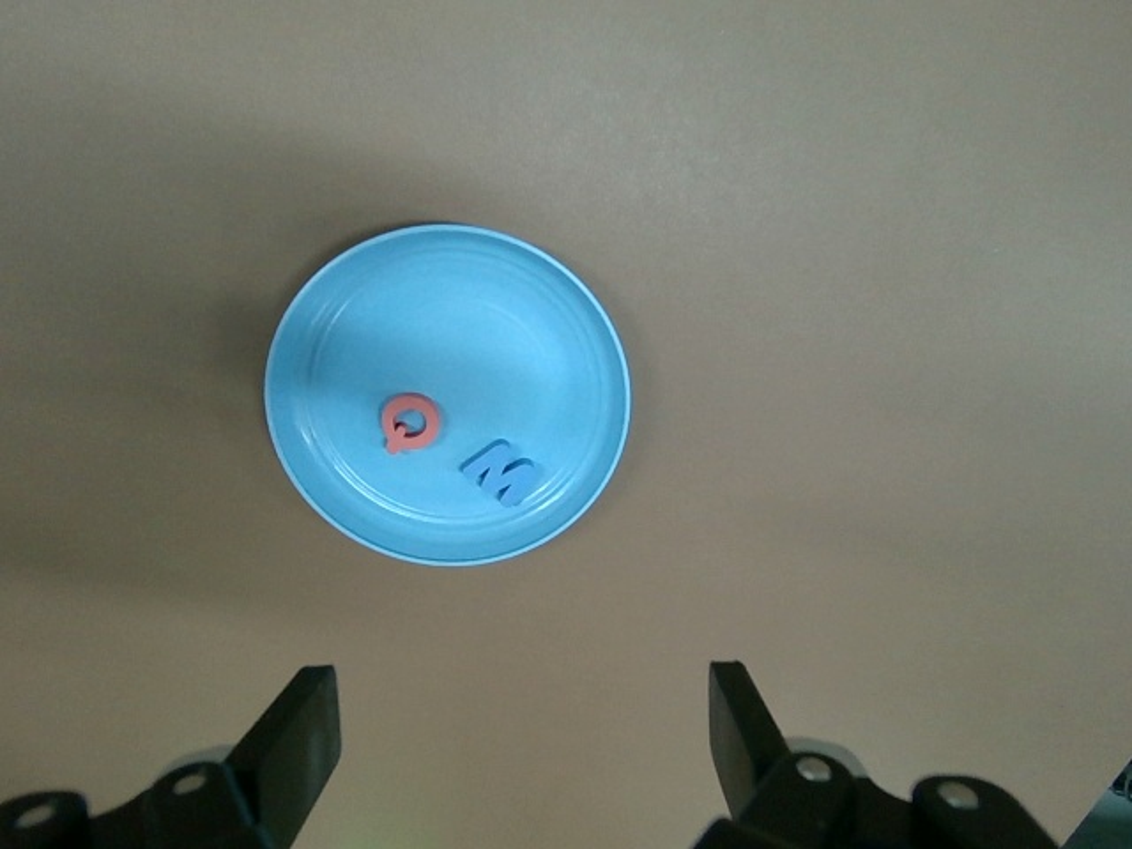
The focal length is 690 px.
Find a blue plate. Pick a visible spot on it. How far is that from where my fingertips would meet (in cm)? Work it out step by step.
Where the fingertips would meet: at (524, 676), depth ≈ 16.4 cm
Blue plate: at (450, 313), depth ≈ 37.6 cm
Ahead = object depth - fingertip depth = 37.6 - 16.4 = 21.2 cm
Right of the fingertips ≈ -5.5 cm
Down from the fingertips ≈ -12.2 cm
Distance = √(ahead² + right² + down²) = √(21.2² + (-5.5)² + (-12.2)²) = 25.1 cm
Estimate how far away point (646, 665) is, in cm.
48.4
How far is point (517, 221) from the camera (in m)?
0.36
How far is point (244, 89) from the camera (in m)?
0.33
